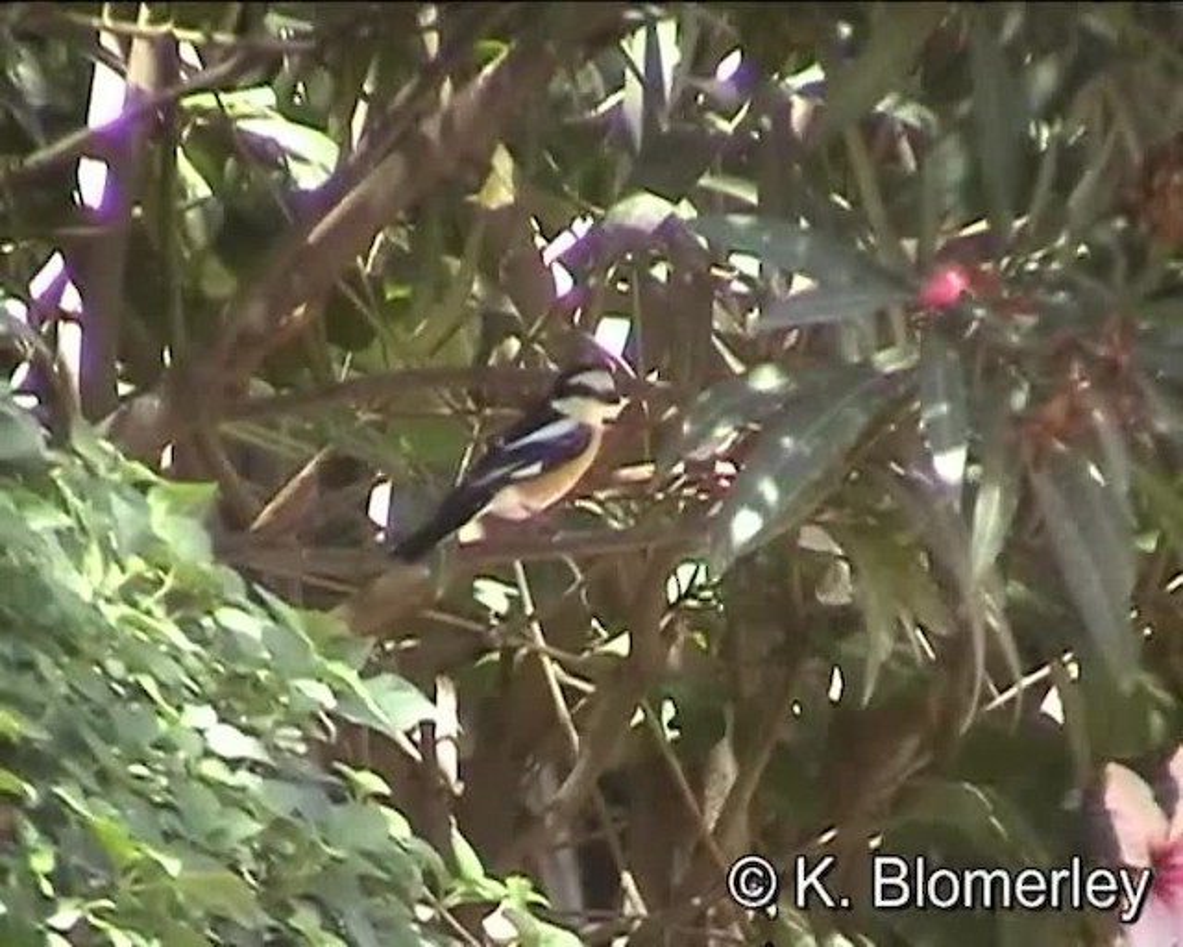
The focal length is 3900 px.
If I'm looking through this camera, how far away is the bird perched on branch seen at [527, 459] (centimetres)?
Close to 225.1 centimetres.
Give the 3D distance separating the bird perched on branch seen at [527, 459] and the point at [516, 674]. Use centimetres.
Approximately 35.5 centimetres.
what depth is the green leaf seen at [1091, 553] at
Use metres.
Close to 1.754 metres.
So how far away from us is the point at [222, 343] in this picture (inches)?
83.6 inches, roughly.
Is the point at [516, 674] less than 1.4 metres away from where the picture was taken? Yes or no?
no
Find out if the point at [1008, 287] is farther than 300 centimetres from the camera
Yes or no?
no
